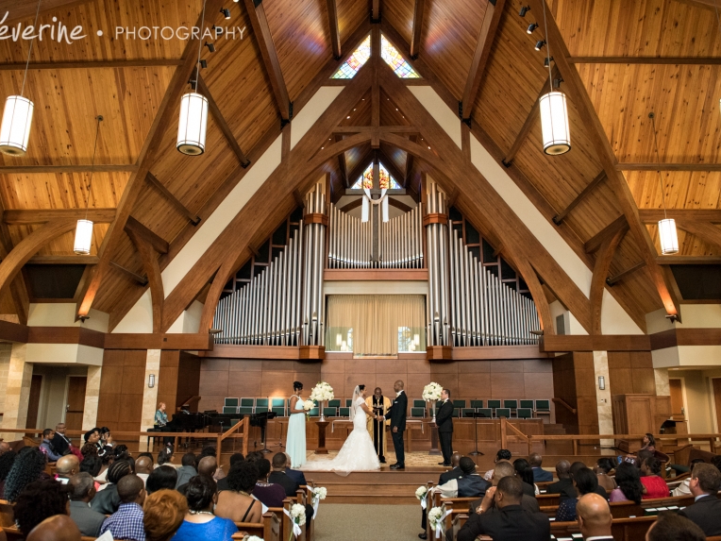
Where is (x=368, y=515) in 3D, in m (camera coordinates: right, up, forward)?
(0.10, -3.16, 7.11)

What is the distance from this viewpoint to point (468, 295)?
13.1 meters

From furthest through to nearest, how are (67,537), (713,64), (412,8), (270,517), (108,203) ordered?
(412,8)
(108,203)
(713,64)
(270,517)
(67,537)

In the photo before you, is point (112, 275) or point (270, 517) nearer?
point (270, 517)

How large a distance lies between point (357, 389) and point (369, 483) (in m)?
1.47

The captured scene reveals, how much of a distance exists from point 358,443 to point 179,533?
243 inches

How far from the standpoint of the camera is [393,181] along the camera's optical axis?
53.3ft

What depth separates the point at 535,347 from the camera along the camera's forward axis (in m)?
12.4

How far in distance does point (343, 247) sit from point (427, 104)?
4066mm

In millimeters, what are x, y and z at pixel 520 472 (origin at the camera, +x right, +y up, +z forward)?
(1361, -1718, 4670)

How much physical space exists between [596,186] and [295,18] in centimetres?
663

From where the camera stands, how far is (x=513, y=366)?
13.0 metres

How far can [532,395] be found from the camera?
42.1ft

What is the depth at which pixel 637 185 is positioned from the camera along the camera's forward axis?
9.15 metres

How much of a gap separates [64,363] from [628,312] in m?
11.8

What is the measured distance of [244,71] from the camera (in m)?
10.6

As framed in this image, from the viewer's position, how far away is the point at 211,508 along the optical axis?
3020 millimetres

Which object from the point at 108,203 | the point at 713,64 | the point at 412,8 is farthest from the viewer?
the point at 412,8

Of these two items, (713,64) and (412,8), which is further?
(412,8)

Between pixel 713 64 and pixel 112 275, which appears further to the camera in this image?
pixel 112 275

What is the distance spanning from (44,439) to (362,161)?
36.9 ft

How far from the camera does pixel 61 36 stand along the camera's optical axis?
314 inches

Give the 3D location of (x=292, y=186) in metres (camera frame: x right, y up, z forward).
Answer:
(-1.55, 1.91, 12.55)
